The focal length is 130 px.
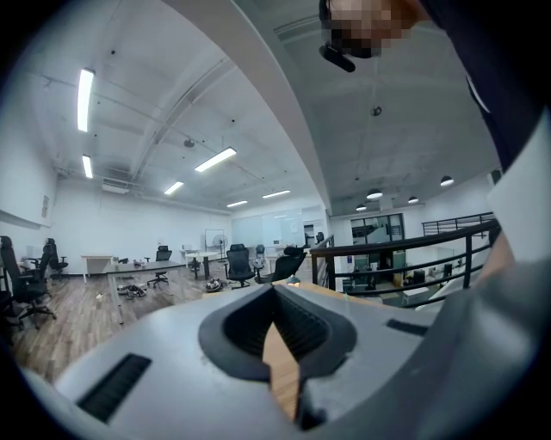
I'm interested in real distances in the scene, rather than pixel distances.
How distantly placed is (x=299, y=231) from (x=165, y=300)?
17.094 feet

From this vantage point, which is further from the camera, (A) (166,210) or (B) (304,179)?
(B) (304,179)

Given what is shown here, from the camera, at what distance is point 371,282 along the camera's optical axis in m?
6.005

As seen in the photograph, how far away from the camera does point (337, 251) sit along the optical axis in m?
1.027

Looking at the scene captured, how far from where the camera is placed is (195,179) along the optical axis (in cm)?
444.3

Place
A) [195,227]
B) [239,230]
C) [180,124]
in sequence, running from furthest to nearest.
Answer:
[239,230] > [195,227] > [180,124]

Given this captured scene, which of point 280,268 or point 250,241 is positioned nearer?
point 280,268

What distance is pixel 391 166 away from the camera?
399.7 cm

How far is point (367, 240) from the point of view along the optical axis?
6157 millimetres

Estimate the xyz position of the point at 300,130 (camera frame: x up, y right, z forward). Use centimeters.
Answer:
(90.6, 24.7, 114.3)

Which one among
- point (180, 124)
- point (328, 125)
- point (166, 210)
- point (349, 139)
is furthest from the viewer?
point (166, 210)

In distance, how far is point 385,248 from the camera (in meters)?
0.934

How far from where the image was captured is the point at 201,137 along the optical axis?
2.562 meters

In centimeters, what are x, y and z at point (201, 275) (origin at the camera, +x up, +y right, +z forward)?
(-179.9, -237.2, 367.9)

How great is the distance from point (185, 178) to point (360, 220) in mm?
8499

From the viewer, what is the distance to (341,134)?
2.840 metres

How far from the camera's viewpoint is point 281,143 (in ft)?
10.625

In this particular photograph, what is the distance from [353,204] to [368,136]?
4.372 metres

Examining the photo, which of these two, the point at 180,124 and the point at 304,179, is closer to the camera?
the point at 180,124

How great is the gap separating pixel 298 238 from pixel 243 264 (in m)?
3.507

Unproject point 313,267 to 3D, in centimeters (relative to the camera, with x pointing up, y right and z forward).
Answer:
(-42.4, 33.9, 108.4)

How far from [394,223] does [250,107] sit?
845.1 centimetres

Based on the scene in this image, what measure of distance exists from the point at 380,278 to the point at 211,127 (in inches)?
406.95
